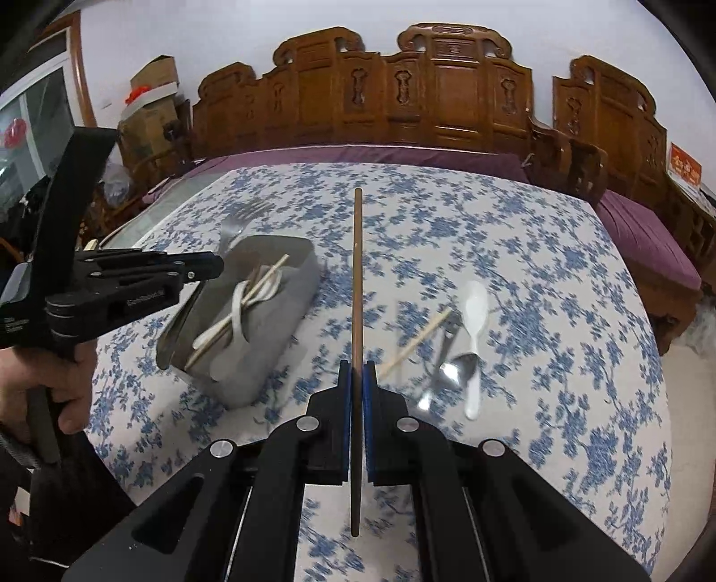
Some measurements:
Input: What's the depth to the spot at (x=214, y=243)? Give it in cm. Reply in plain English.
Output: I'd say 46.0 cm.
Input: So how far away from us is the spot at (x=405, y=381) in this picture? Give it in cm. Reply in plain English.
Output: The spot at (x=405, y=381) sits about 24.9 cm away.
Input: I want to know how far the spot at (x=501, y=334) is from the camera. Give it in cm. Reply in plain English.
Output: 26.9 cm, roughly.
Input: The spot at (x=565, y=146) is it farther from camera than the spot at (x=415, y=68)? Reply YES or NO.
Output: NO
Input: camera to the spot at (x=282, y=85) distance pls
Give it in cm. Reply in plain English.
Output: 114.1 cm.
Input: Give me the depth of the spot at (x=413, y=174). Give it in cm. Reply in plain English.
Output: Approximately 57.6 cm.
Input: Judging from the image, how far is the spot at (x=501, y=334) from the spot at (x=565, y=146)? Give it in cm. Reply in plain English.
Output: Close to 61.2 cm.
